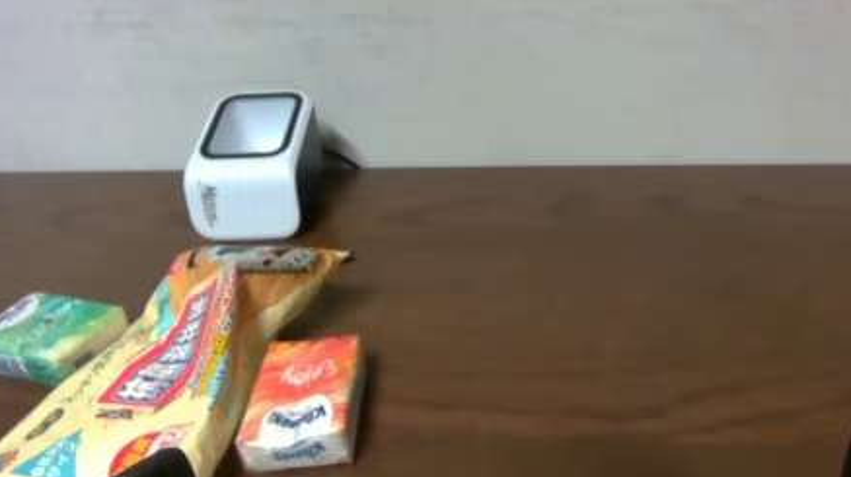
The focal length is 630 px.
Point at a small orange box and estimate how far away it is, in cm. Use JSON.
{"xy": [298, 429], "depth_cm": 29.0}
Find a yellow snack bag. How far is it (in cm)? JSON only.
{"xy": [154, 398], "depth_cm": 30.1}
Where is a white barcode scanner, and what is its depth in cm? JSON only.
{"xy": [254, 164], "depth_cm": 47.6}
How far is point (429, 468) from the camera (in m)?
0.301
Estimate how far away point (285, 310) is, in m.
0.359
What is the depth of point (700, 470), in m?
0.293
